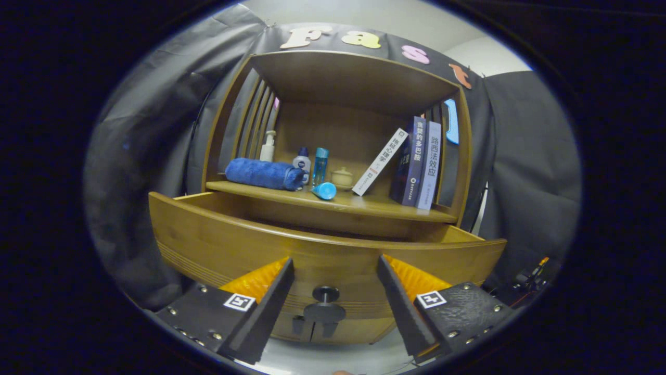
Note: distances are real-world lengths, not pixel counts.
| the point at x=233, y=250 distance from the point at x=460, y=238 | 0.359 metres |
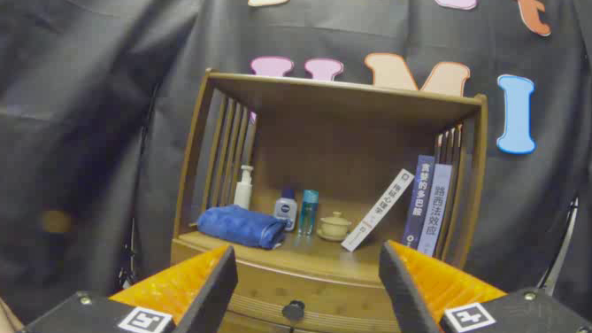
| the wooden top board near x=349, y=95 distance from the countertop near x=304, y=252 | 0.383 metres |
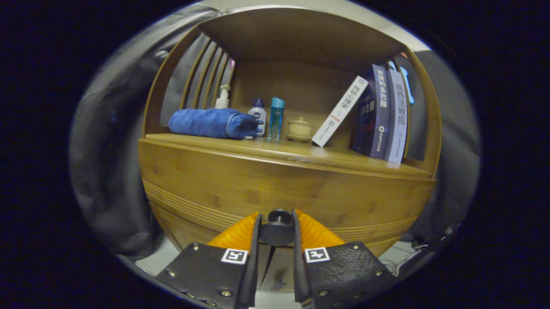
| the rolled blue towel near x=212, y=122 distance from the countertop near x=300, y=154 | 0.156 metres |
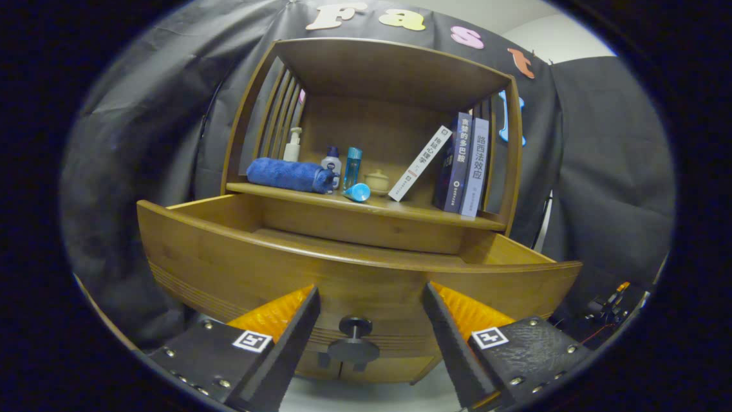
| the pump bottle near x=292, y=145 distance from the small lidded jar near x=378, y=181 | 0.270 metres |
